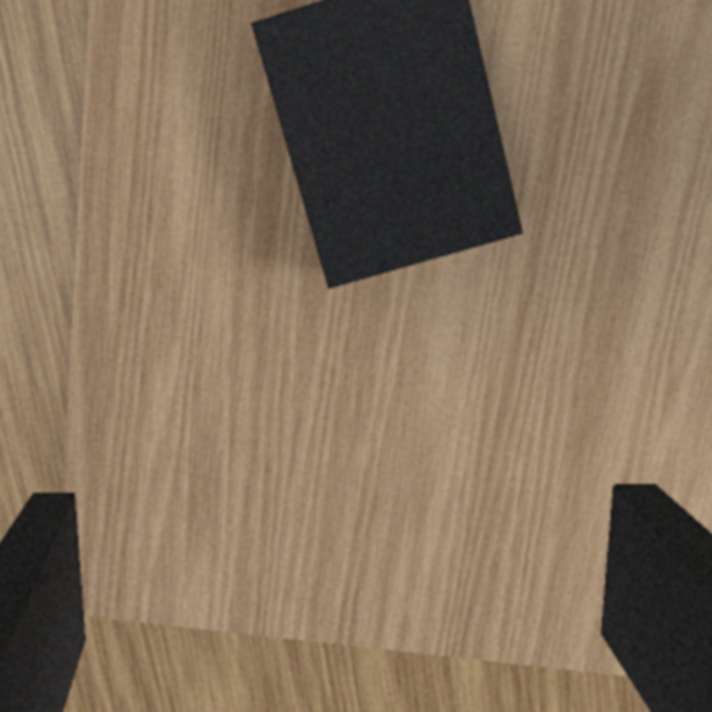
the box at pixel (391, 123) depth along approach from fingertips: 14.0 cm
closest to claw, the spot at pixel (477, 210) or the spot at pixel (297, 704): the spot at pixel (477, 210)
the box in-plane TCP correction: right by 2.6 cm, then up by 5.0 cm
